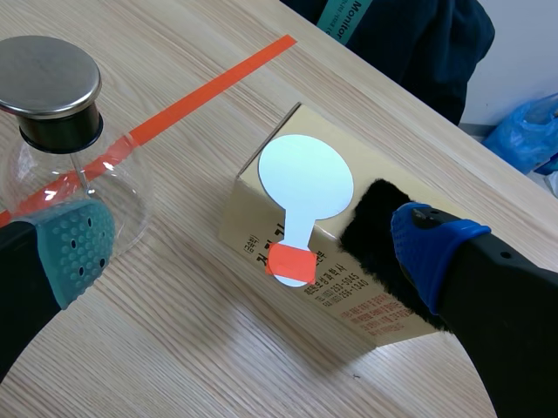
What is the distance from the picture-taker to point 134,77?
1.226 ft

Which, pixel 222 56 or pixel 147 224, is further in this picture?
pixel 222 56

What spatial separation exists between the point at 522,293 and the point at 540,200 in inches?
20.81

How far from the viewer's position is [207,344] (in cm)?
27.0

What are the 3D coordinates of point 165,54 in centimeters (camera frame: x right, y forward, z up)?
(-14.2, 40.4, 18.2)

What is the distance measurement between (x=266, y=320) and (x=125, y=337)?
110 mm

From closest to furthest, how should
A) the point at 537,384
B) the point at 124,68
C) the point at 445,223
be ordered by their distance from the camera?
the point at 537,384, the point at 445,223, the point at 124,68

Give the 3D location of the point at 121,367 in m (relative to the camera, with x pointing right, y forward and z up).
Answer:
(-0.118, 0.245, -0.117)

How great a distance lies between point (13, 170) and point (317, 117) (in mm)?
206

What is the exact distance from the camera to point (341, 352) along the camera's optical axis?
0.297 m

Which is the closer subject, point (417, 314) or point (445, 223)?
point (445, 223)

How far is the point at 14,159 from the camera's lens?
194mm

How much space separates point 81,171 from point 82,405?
0.159 m

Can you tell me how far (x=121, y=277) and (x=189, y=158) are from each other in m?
0.133

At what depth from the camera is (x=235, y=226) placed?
0.896 feet

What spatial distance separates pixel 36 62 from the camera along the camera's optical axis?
16.0 cm

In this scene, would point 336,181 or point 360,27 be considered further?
point 360,27

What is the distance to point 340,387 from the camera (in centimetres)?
28.3

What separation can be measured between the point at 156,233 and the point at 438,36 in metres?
0.507

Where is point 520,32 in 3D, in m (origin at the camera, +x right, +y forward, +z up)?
(0.899, 1.279, 0.664)

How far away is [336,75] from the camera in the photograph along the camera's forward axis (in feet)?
1.576

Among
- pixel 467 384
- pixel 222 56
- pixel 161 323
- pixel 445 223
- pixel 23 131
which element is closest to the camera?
pixel 445 223

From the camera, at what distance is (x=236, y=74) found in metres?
0.423
